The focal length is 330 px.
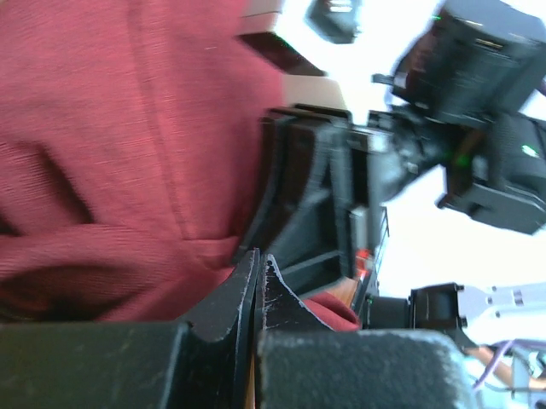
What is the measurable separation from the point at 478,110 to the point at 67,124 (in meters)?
0.22

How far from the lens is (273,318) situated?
0.08 metres

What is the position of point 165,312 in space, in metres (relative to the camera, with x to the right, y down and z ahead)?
(-0.052, 0.049, 0.154)

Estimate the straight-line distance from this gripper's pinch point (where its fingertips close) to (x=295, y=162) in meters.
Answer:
0.06

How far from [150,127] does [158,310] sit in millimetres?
87

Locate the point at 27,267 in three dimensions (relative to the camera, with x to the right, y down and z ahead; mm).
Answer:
(-84, 20, 110)

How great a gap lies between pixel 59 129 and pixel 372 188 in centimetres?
14.3

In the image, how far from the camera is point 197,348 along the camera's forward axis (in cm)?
4.0

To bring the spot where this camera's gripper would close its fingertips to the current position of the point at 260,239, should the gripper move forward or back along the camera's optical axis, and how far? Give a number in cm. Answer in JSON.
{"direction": "forward", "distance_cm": 3.8}

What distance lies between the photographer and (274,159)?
0.602 ft

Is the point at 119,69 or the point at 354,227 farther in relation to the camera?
the point at 354,227

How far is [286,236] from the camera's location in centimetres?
17.7

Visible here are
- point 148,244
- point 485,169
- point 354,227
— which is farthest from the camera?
point 485,169

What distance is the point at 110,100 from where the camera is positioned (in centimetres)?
14.2

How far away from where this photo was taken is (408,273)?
791 mm

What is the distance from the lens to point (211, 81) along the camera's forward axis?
0.20 m

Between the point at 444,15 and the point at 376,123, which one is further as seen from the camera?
the point at 376,123

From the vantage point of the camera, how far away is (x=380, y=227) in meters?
0.19

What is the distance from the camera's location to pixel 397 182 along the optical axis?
0.20 meters

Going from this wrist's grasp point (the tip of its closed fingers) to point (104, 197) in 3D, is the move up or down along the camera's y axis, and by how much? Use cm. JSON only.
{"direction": "up", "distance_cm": 2.9}

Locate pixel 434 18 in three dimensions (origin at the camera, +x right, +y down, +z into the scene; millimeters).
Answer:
(85, -103, 179)

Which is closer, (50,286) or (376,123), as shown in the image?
(50,286)

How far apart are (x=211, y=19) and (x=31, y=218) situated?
15.6 cm

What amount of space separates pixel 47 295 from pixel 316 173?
124mm

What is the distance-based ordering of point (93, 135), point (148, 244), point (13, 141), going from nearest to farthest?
point (13, 141) < point (93, 135) < point (148, 244)

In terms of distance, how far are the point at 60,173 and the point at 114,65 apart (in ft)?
0.18

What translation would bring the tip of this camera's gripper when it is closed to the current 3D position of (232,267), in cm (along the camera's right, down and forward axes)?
(-1.9, 1.2, 5.1)
